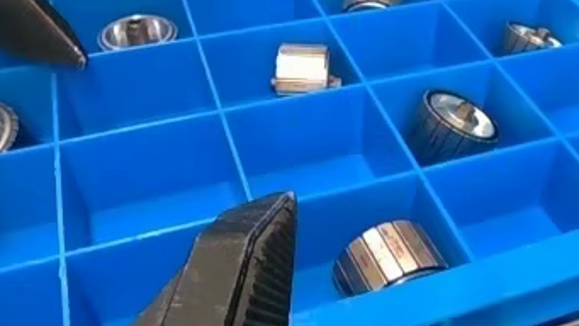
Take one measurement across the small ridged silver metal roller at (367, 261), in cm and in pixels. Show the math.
Actual span ~ 3.1 cm
Edge pixels: (332, 273), (431, 240)
Apparent span = sqrt((431 - 332)**2 + (273 - 240)**2) = 104 px
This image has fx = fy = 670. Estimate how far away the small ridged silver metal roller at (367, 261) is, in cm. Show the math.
Depth = focal length * actual span / apparent span = 670 * 3.1 / 104 = 20.0 cm
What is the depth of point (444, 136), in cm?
25.2
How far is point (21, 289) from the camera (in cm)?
18.6
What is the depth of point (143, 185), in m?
0.240
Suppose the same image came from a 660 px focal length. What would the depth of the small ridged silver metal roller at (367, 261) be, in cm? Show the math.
Depth = focal length * actual span / apparent span = 660 * 3.1 / 104 = 19.7 cm
